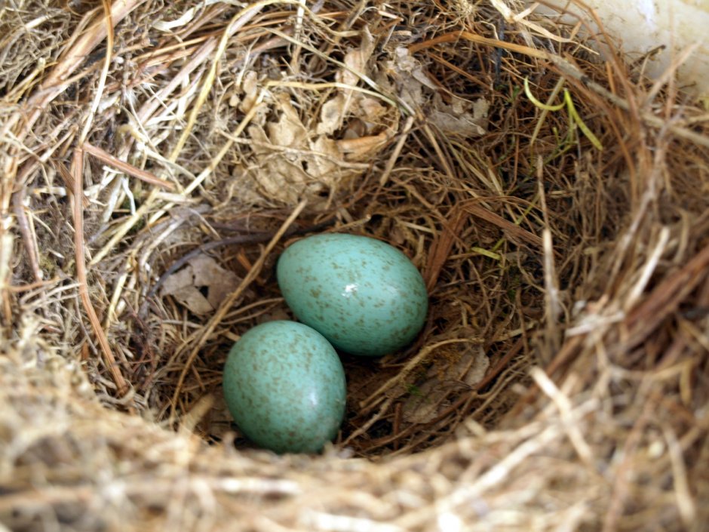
**Question:** Along the viewing direction, how far away is the speckled egg at pixel (354, 292)?
**Answer:** 195 mm

**Question:** Along the viewing direction, how far away is the dried plant stem at pixel (84, 283)?
**Answer:** 189 mm

**Question:** Along the viewing direction, how far away is the brown dry leaf fragment at pixel (444, 384)?
**Answer:** 197 mm

**Question:** Estimate the physical length of the speckled egg at pixel (354, 292) from the picture.
**Answer:** 28 mm

**Question:** What's the speckled egg at pixel (354, 292)'s width?
**Answer:** 20 mm

